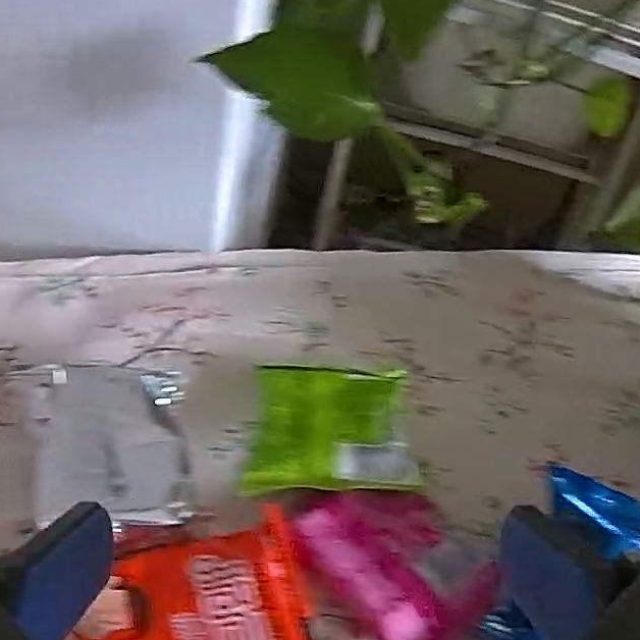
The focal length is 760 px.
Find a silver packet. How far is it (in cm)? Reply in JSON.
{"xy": [104, 426], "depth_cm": 29.2}
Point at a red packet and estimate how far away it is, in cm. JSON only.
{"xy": [195, 633], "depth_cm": 23.8}
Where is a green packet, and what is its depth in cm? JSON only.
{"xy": [325, 431], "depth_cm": 31.6}
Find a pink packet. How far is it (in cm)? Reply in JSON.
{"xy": [416, 583], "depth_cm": 27.9}
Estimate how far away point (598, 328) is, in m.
0.433
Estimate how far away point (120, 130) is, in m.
0.365
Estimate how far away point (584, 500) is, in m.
0.276
